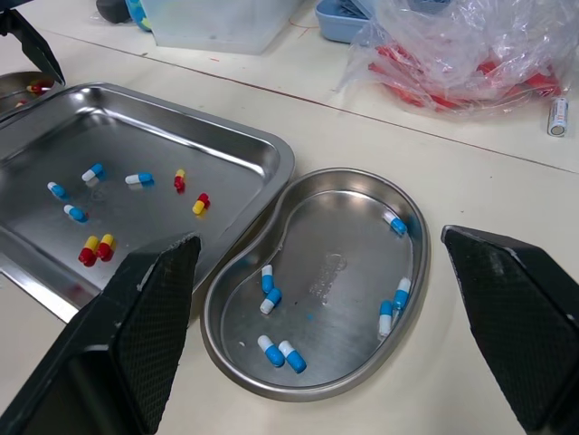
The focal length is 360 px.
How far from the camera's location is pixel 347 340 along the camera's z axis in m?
0.209

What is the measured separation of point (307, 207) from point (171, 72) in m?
0.307

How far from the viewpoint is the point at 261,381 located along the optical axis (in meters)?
0.182

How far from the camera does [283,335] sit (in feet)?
0.699

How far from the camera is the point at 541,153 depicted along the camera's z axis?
12.08 inches

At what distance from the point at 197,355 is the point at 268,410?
52 millimetres

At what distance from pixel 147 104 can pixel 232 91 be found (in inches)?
3.82

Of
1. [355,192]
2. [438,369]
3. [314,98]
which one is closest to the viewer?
[438,369]

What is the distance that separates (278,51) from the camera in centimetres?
47.5

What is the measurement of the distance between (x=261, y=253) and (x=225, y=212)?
6.3 cm

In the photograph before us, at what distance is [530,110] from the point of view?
34.7 centimetres

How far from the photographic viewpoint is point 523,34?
0.290 meters

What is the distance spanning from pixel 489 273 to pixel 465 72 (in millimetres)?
279

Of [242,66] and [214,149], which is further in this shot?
[242,66]

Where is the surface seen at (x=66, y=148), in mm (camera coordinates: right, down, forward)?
(-232, -73, 365)

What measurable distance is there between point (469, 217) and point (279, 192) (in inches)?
5.72

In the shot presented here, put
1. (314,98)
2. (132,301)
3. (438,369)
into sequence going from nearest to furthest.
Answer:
(132,301)
(438,369)
(314,98)

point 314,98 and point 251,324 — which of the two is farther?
point 314,98

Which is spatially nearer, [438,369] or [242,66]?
[438,369]

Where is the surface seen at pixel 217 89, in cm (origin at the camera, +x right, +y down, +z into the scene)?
(-8.6, -15.4, 42.0)

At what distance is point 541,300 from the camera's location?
6.4 cm

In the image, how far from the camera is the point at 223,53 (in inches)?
18.90

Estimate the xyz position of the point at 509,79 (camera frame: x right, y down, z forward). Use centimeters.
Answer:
(19.0, -12.1, 30.3)
